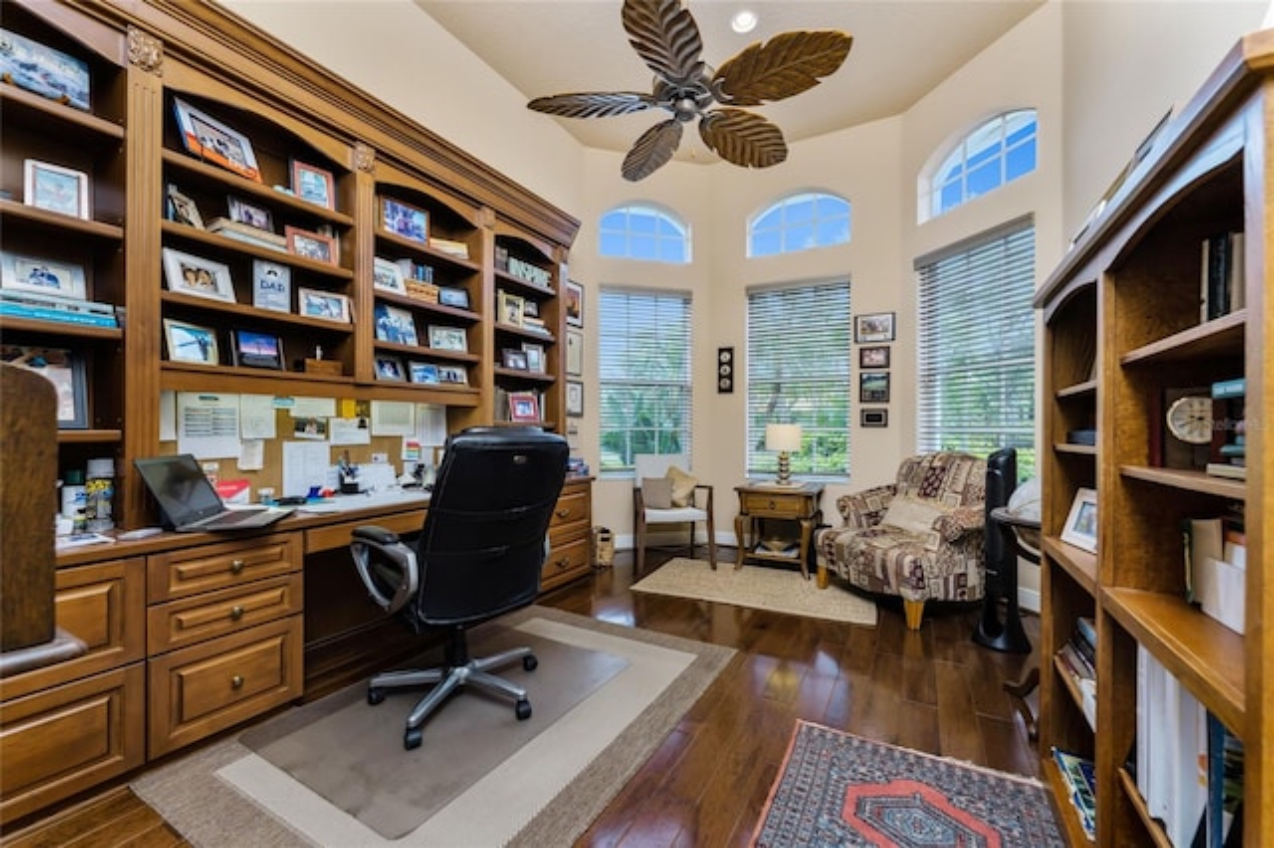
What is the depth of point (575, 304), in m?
4.35
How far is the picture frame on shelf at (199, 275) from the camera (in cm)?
205.7
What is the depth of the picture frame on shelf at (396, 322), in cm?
279.7
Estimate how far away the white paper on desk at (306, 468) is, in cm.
248.8
